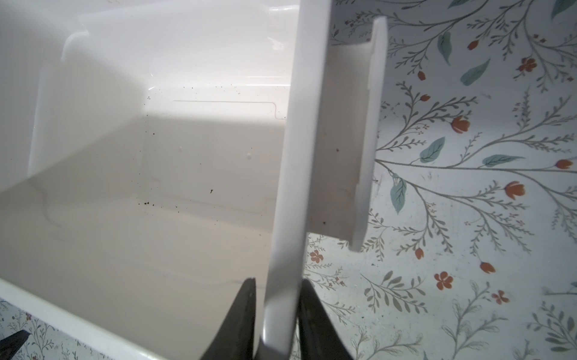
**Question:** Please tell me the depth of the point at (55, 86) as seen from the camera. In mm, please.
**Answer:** 229 millimeters, roughly.

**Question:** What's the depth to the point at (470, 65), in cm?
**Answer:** The depth is 20.8 centimeters.

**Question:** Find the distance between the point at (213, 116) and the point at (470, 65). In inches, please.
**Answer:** Close to 11.9 inches.

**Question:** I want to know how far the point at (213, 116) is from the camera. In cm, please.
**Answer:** I'd say 28.8 centimeters.

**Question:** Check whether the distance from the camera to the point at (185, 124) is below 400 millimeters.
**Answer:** yes

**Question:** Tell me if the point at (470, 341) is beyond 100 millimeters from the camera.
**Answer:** yes

